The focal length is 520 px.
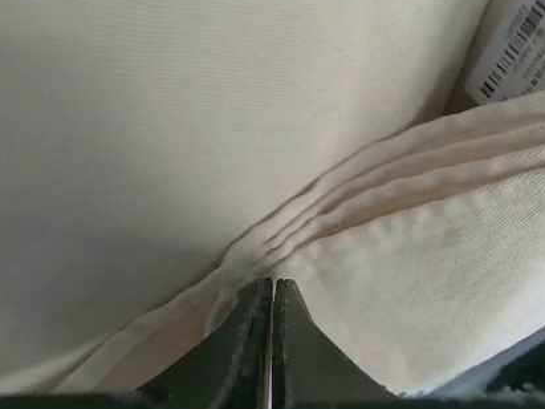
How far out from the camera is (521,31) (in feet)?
0.399

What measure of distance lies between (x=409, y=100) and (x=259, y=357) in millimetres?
83

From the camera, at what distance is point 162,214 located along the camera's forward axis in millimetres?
120

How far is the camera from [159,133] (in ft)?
0.345

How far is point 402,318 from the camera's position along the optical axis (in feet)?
0.509

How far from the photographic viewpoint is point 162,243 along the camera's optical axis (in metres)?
0.126

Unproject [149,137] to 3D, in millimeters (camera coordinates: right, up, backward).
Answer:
(-24, 13, -105)

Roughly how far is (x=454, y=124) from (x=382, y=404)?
0.103 metres

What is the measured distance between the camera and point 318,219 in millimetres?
139

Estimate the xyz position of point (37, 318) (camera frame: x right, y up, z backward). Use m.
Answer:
(-0.053, -0.026, -0.121)

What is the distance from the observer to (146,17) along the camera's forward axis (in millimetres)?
89

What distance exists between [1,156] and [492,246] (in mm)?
113

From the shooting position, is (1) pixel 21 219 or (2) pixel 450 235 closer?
(1) pixel 21 219

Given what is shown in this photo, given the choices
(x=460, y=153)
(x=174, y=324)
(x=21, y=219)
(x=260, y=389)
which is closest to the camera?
(x=260, y=389)

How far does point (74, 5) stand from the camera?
0.269 ft

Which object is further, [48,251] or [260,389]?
[48,251]

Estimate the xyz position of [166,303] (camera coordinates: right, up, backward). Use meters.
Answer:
(-0.028, -0.026, -0.140)

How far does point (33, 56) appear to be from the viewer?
8.4cm

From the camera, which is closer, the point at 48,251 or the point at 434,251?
the point at 48,251

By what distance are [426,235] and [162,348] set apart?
7.9 cm

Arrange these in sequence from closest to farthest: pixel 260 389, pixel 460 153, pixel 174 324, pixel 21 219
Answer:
1. pixel 260 389
2. pixel 21 219
3. pixel 460 153
4. pixel 174 324

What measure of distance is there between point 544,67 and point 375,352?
9.8cm

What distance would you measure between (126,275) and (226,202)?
29 millimetres
